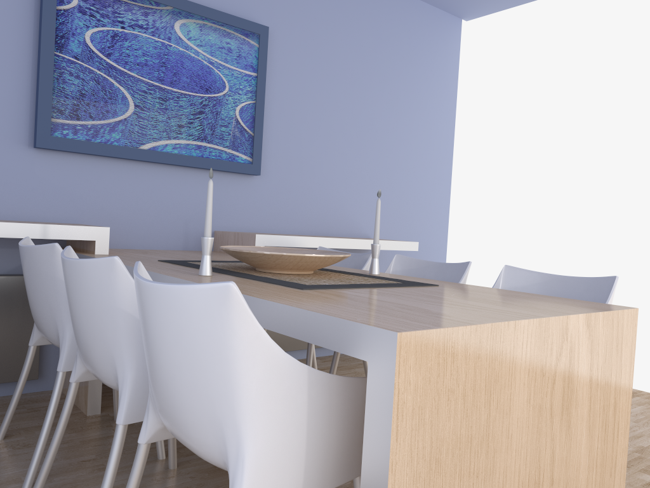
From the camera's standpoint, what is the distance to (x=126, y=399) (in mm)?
1436

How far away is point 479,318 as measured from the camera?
47.9 inches

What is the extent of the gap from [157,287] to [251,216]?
97.2 inches

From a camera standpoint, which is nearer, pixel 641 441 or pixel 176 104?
pixel 641 441

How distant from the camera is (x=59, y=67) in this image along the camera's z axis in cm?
270

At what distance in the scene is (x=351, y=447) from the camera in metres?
1.15

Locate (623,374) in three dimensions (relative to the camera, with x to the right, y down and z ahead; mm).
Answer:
(836, 366, 1579)

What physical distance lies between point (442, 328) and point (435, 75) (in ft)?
12.5

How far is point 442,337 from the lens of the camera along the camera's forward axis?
107 centimetres

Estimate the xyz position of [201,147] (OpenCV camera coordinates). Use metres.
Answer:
(-0.70, -0.55, 3.19)

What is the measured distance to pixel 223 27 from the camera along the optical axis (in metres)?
3.23

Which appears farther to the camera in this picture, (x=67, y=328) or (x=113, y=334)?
(x=67, y=328)

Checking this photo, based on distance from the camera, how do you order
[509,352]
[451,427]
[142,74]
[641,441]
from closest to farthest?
[451,427] → [509,352] → [641,441] → [142,74]

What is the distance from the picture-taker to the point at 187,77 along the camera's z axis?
3.11 metres

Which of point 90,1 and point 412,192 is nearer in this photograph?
point 90,1

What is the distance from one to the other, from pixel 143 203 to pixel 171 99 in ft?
1.91

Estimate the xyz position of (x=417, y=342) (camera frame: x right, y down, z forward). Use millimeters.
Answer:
(167, 179, 1020)

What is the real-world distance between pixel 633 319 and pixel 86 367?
5.19ft

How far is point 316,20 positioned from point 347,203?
124 cm

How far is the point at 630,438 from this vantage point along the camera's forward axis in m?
2.63

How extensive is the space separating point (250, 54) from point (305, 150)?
2.34 feet

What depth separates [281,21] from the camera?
3562 millimetres

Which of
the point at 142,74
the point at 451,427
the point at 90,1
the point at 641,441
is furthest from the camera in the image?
the point at 142,74
